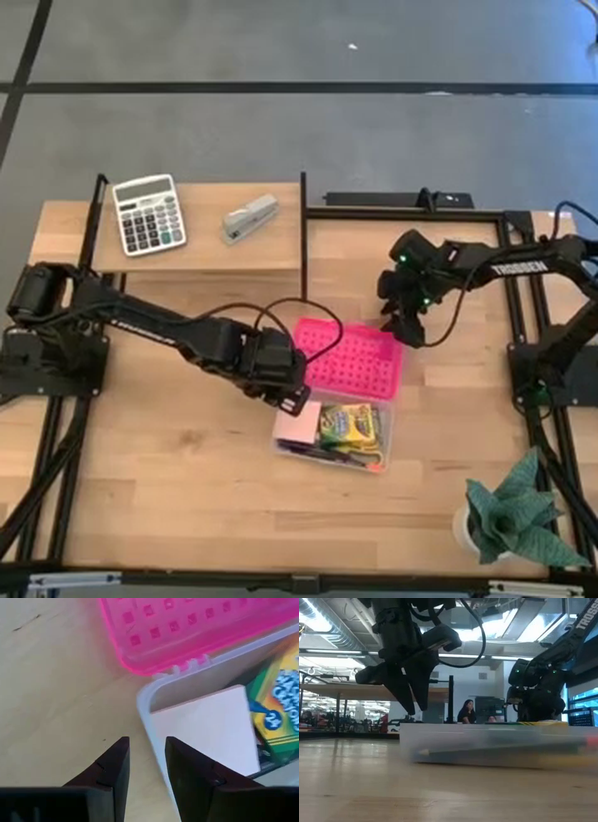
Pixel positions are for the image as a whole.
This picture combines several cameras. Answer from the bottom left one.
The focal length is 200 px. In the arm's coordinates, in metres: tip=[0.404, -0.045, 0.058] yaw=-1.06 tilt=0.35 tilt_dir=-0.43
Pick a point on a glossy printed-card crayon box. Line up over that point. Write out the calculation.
Glossy printed-card crayon box: pixel (291, 701)
Spot straight below the gripper: (119, 725)
Offset right in the picture ≈ 0.123 m
Offset up in the picture ≈ 0.021 m
Picture right, in the arm's axes = (cos(yaw), sin(yaw)) = (cos(-1.06), sin(-1.06)) = (0.489, -0.872)
Picture up, in the arm's axes = (-sin(yaw), cos(yaw)) = (0.872, 0.489)
Move = offset right · picture right + offset up · picture up = 0.123 · (0.489, -0.872) + 0.021 · (0.872, 0.489) = (0.078, -0.097) m
New position = tip + move = (0.404, -0.045) + (0.078, -0.097) = (0.482, -0.142) m
Length of the move = √(0.078² + (-0.097)²) = 0.124 m
Lined up before the move (within 0.02 m)? 0.124 ≥ 0.02, so no
